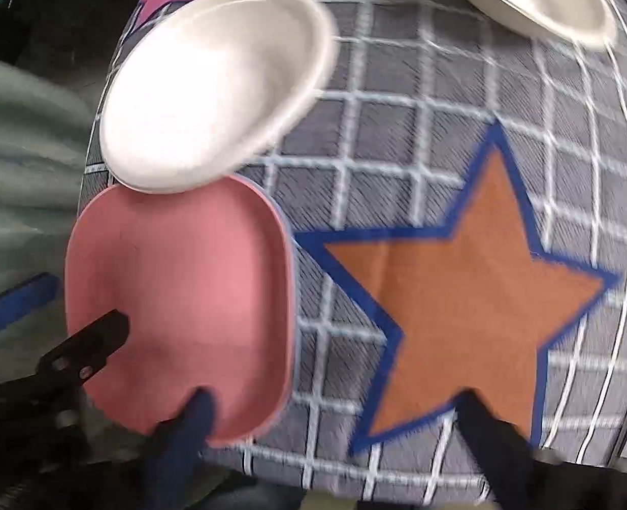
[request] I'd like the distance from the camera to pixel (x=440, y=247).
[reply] Roughly 161mm.
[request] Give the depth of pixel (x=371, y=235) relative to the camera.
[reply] Roughly 170mm.
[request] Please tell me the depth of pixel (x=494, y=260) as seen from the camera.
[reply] Roughly 155mm.
